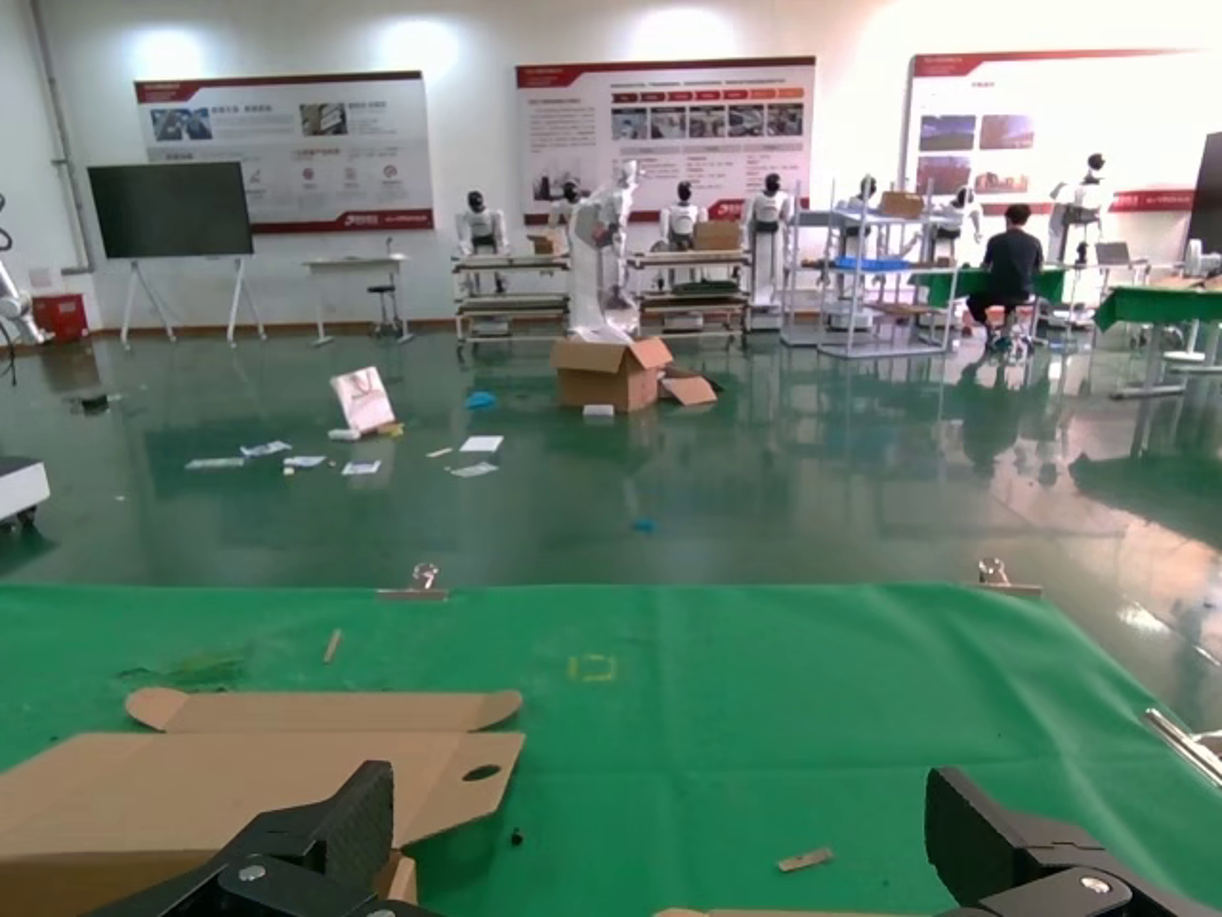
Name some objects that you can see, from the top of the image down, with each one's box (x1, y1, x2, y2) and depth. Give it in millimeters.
white wall poster: [136, 73, 433, 233], 6490 mm
white humanoid robot: [1048, 153, 1113, 264], 6183 mm
black display screen: [88, 162, 252, 260], 6137 mm
white humanoid robot: [741, 174, 792, 308], 6523 mm
white humanoid robot: [655, 181, 708, 288], 6597 mm
white humanoid robot: [456, 191, 510, 294], 6703 mm
black stool: [367, 285, 401, 336], 6919 mm
red box: [32, 294, 88, 342], 6294 mm
flattened cardboard box: [550, 338, 672, 413], 4214 mm
white paper bag: [330, 367, 395, 434], 3874 mm
white paper sheet: [460, 436, 504, 453], 4156 mm
metal binder clip: [378, 562, 449, 602], 799 mm
open cardboard box: [0, 690, 525, 917], 414 mm

